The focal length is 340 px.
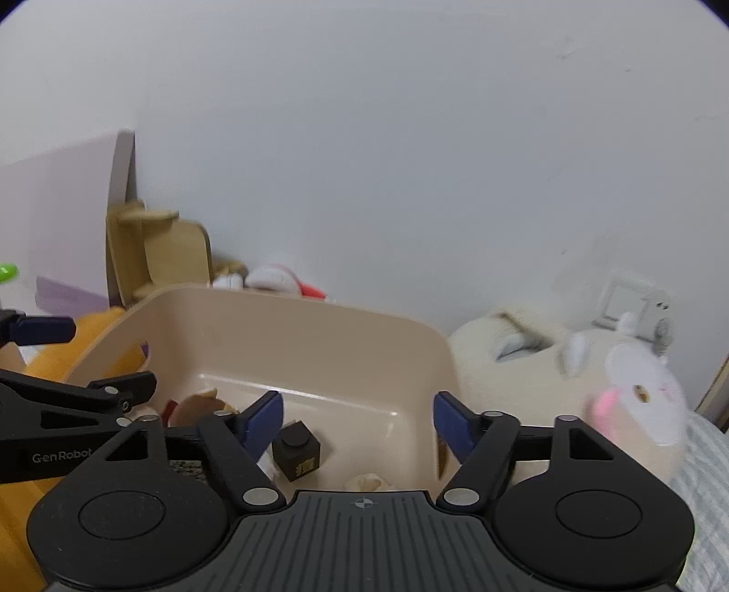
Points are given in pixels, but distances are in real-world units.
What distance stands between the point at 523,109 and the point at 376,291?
12.51 inches

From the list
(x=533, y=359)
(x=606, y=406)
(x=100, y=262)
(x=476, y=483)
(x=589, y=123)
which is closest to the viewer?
(x=476, y=483)

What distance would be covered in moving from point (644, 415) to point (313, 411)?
0.323 metres

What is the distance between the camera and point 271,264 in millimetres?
490

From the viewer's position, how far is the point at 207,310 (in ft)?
1.082

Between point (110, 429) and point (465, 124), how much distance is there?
0.428 meters

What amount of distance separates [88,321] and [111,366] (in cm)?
6.8

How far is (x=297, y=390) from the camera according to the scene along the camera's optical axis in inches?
14.36

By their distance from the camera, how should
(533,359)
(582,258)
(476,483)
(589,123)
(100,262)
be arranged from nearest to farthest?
(476,483), (533,359), (589,123), (582,258), (100,262)

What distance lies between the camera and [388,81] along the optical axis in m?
0.338

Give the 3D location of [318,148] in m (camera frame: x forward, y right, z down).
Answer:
(0.398, -0.060, -0.220)

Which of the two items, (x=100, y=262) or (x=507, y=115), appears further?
(x=100, y=262)

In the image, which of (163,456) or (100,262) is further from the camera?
(100,262)

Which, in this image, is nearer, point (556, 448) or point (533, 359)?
point (556, 448)

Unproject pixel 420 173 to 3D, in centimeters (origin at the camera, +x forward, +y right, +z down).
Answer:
(38.9, 6.8, -17.9)

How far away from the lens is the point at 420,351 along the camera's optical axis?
312 millimetres

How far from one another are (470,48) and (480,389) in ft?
1.257

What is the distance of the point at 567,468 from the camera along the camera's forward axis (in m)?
0.060

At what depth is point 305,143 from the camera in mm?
396

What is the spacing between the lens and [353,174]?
40.6 cm

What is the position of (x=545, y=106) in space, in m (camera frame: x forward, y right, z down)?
(0.308, 0.217, -0.257)

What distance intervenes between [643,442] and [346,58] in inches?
19.78

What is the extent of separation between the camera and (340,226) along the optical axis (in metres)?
0.445
